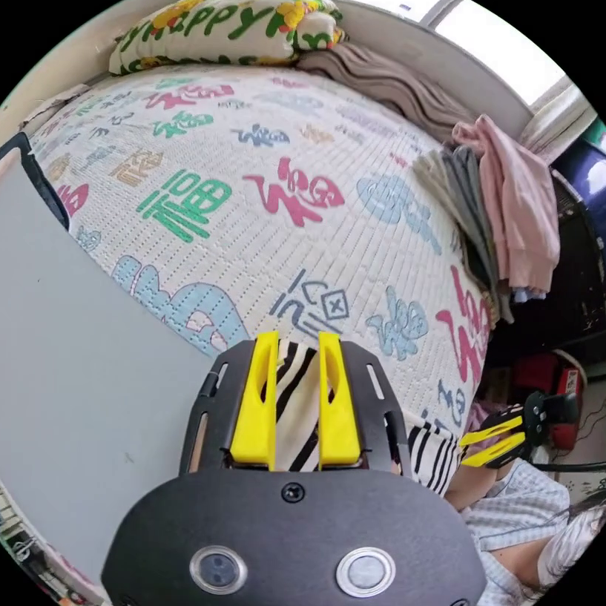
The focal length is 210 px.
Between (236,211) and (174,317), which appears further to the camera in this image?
(236,211)

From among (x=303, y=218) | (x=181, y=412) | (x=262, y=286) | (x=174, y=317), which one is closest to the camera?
(x=181, y=412)

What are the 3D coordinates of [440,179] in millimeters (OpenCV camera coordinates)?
(302, -281, 360)

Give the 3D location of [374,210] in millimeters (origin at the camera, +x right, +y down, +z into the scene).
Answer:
(106, -140, 286)

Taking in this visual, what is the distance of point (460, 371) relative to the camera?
0.248 metres

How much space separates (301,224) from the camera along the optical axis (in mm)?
233

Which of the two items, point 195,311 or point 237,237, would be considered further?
point 237,237

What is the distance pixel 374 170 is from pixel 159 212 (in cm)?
34.8

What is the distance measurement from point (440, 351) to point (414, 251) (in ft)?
0.498

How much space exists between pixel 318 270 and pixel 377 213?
0.153 m

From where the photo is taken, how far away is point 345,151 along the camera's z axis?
323 millimetres

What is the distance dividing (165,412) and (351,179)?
0.373m

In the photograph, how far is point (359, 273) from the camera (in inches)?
9.30

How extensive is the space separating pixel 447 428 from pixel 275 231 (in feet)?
1.095

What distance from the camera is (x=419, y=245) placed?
296 mm

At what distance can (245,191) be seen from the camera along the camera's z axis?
0.227 m

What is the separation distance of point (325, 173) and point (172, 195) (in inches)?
8.38

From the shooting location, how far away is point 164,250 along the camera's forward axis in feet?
0.571

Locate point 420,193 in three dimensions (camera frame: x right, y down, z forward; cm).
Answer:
(23.5, -22.7, 35.6)

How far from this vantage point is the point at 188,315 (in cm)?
15.7

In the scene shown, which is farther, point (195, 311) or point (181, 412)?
point (195, 311)

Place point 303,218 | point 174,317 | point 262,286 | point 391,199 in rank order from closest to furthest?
point 174,317, point 262,286, point 303,218, point 391,199

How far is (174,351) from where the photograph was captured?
0.141 m
